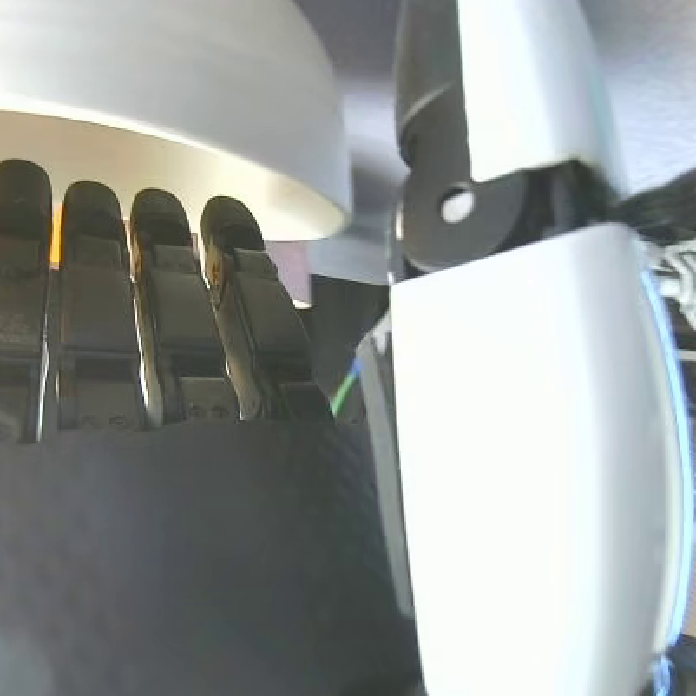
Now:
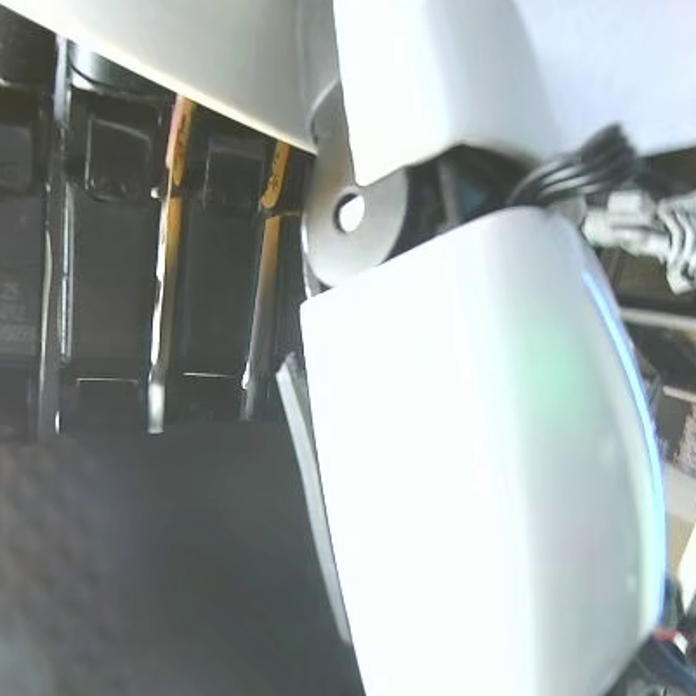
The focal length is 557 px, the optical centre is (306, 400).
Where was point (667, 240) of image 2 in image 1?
[678, 283]
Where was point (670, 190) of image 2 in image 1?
[675, 234]
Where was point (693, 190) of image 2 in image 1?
out of view
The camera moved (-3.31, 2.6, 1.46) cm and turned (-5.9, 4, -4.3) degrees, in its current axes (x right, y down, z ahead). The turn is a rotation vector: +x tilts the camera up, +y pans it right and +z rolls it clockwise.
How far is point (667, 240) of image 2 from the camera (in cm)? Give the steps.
Match in image 1: (678, 283)
Lens distortion: too large to triangulate
Depth by eye ≈ 97.4 cm
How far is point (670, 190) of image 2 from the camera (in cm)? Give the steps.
Match in image 1: (675, 234)
Lens distortion: too large to triangulate
Depth by eye ≈ 92.4 cm
